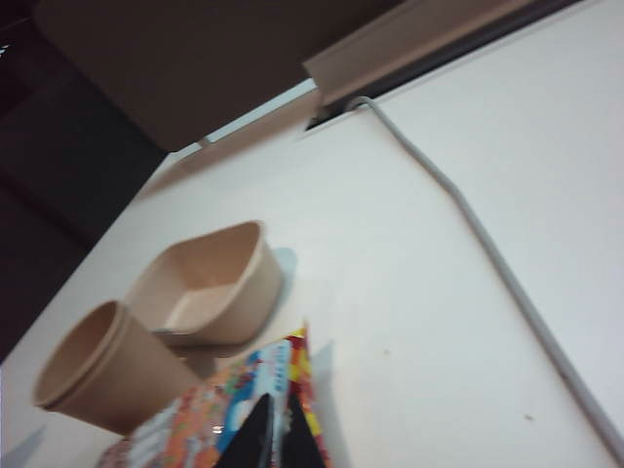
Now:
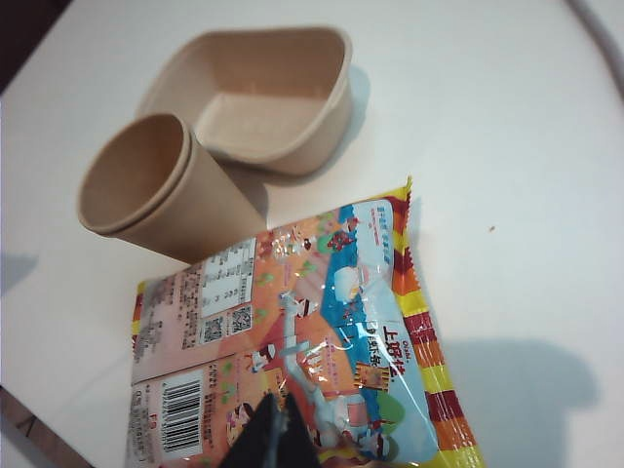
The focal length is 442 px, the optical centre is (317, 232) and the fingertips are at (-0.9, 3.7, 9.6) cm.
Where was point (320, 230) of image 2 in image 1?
[230, 376]
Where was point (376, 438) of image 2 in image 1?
out of view
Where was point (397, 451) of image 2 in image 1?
out of view
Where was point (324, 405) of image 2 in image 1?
out of view
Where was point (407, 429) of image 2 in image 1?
out of view
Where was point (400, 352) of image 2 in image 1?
out of view
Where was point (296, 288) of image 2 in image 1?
[201, 429]
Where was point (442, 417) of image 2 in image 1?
out of view
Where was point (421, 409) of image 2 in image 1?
out of view
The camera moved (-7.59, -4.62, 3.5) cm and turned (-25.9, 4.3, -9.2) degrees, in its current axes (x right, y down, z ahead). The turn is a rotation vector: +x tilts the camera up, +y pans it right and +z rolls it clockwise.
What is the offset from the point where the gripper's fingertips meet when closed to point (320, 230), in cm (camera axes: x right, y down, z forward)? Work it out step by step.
Same point in image 1: (230, 376)
Lens distortion: small
Without the rotation = (230, 376) rotated by (25.9, -4.3, 9.2) degrees = (192, 154)
Disparity in x = 192 - 320 = -128 px
Pixels from centre = 192 - 317 = -125 px
Depth = (focal length × move right - pixels from centre × move ahead) / disparity = (442 × (-7.59) - (-125) × 3.5) / (-128) = (-3354.78 - (-437.5)) / (-128) = -2917.28 / (-128) = 22.8 cm
Right of the camera = (x - centre x) × depth / focal length = (320 - 317) × 22.8 / 442 = 0.2 cm
Down from the camera = (y - centre y) × depth / focal length = (230 - 232) × 22.8 / 442 = -0.1 cm
Offset = (right, down, depth) - fingertips = (0.2, -0.1, 22.8) - (-0.9, 3.7, 9.6) = (1.1, -3.8, 13.2) cm
Would the fingertips close on that exact spot? no
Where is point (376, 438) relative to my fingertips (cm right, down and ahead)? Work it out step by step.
Same point in image 1: out of view, so can't triangulate
Depth ≈ 17.2 cm
Right of the camera = (x - centre x) × depth / focal length = (376 - 317) × 17.2 / 442 = 2.3 cm
Down from the camera = (y - centre y) × depth / focal length = (438 - 232) × 17.2 / 442 = 8.0 cm
Offset = (right, down, depth) - fingertips = (2.3, 8.0, 17.2) - (-0.9, 3.7, 9.6) = (3.2, 4.3, 7.6) cm
Would the fingertips close on that exact spot? no
